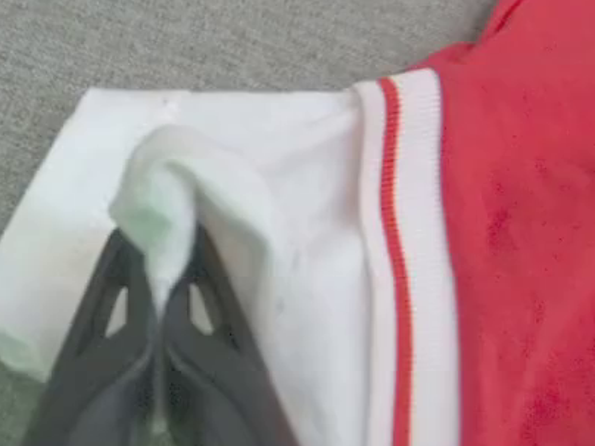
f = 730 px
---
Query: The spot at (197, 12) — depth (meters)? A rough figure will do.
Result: Looks like 0.15 metres.
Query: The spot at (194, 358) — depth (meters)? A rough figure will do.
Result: 0.08 metres, roughly.
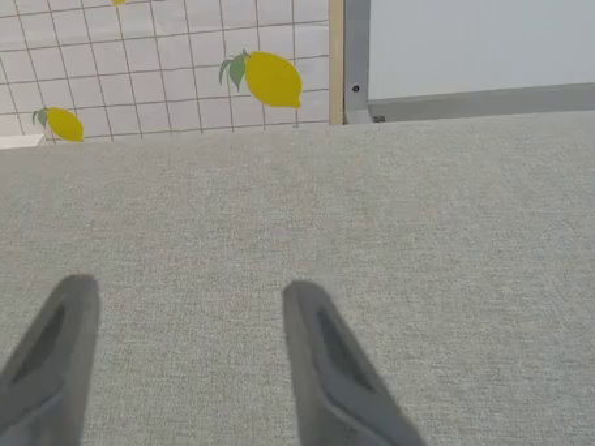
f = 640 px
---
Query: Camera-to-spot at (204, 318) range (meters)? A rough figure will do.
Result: It's about 0.30 metres away.
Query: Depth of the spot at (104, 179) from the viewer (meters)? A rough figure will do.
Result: Close to 0.42 metres.
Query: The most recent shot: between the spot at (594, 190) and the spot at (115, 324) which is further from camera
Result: The spot at (594, 190) is the farther one.
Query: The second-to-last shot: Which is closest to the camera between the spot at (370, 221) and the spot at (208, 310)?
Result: The spot at (208, 310), by the look of it.
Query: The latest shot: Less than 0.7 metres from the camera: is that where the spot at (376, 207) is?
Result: yes
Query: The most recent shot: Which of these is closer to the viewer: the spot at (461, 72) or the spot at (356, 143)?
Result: Closer: the spot at (356, 143)
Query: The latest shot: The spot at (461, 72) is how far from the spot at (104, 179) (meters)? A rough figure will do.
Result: I'd say 0.88 metres.
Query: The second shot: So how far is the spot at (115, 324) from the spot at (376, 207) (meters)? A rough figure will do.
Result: Looks like 0.16 metres.
